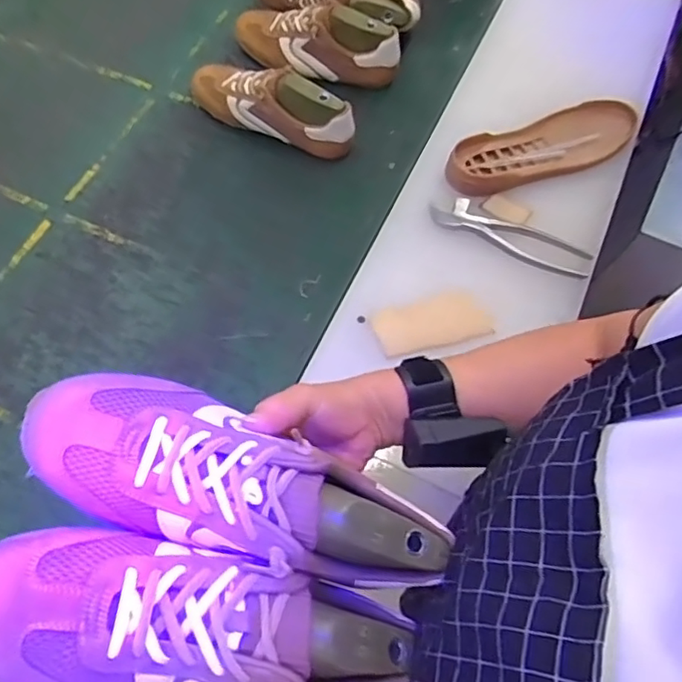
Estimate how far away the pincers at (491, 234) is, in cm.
71.7
